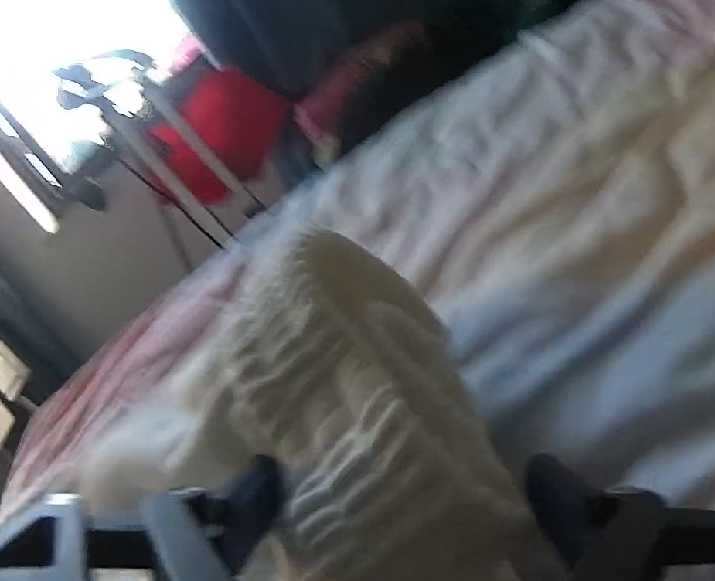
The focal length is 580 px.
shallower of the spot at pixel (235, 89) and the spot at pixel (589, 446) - the spot at pixel (589, 446)
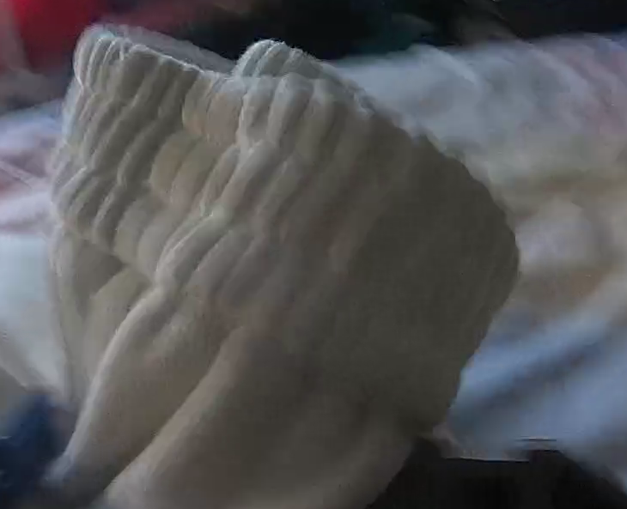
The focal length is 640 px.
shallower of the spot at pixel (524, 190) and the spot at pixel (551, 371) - the spot at pixel (551, 371)
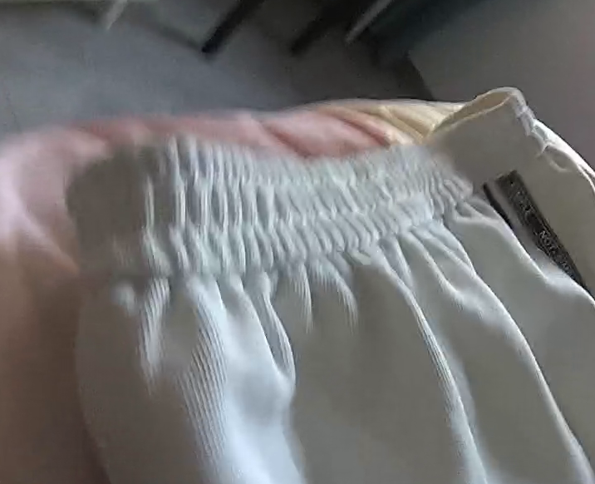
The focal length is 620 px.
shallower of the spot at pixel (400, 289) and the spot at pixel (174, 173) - the spot at pixel (174, 173)
